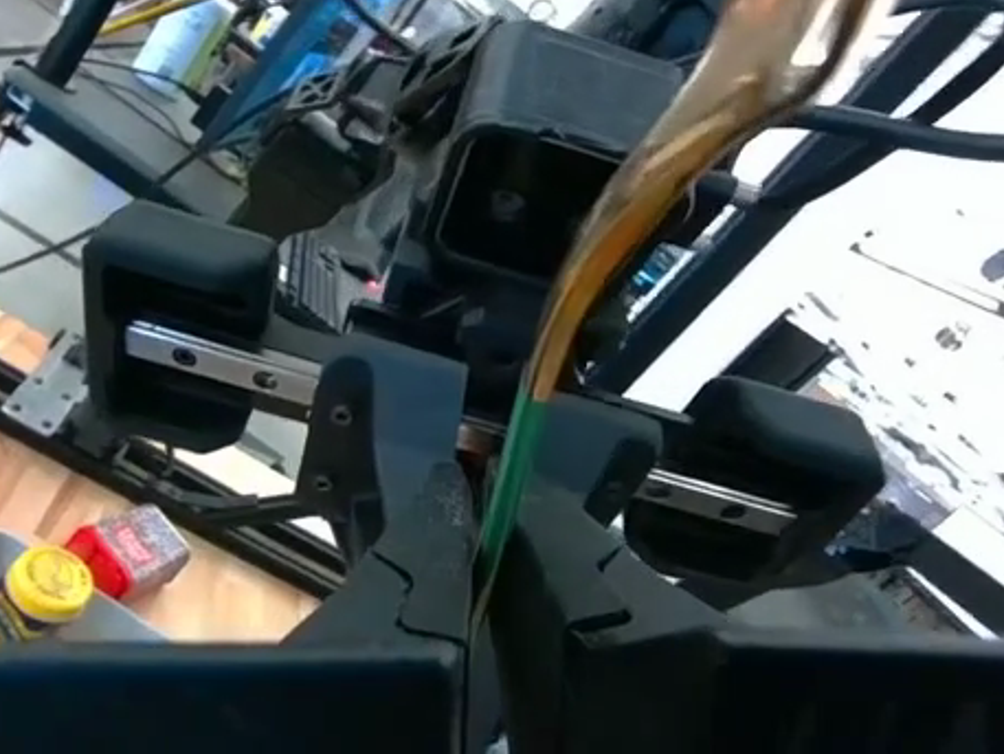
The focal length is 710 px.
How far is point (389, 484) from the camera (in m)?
0.14
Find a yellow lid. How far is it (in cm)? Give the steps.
Position in the image: (49, 581)
Edges: (13, 562), (84, 605)
Apparent size = √((84 - 13)² + (605 - 562)²) = 83 px
Physical size ≈ 4.9 cm
Distance = focal length · physical size / apparent size = 710 · 4.9 / 83 = 41.9 cm
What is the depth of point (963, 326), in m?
3.98
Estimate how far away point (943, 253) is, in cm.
394.1
